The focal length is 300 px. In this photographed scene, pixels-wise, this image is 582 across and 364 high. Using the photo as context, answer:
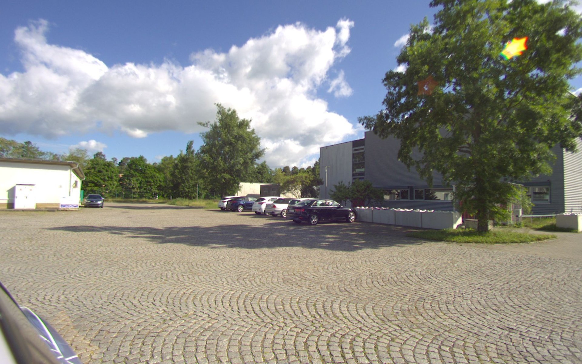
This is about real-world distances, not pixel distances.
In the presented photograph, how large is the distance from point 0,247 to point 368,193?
2404 cm

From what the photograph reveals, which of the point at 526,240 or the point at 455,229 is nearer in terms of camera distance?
the point at 526,240

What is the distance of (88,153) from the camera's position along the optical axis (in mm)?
71050

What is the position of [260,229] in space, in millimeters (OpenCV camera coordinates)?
(-1335, 2469, 15760)

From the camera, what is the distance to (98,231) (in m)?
14.4

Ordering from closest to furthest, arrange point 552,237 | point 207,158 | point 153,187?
point 552,237, point 207,158, point 153,187

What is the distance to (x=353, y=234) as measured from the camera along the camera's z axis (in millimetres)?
13383

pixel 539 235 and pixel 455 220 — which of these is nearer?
pixel 539 235

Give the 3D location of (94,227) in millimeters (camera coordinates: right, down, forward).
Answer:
(-10223, 2409, 16086)

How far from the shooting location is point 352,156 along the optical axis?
35.5m

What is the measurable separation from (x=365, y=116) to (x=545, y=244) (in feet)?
26.5

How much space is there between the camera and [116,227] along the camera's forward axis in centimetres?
1649

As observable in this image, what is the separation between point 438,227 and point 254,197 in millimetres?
54190

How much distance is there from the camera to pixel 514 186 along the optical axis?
35.5 ft

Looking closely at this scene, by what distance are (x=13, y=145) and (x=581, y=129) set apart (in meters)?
85.0

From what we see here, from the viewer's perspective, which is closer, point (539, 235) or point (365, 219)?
point (539, 235)

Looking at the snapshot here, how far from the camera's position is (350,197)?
26931mm

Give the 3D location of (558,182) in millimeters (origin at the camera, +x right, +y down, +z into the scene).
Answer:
(17520, 95, 19499)

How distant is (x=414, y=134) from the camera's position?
12.8m

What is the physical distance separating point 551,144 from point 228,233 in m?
14.4

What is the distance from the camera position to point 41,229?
46.1 feet

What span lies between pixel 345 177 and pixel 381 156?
576cm

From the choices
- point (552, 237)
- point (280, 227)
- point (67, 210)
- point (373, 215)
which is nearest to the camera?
point (552, 237)
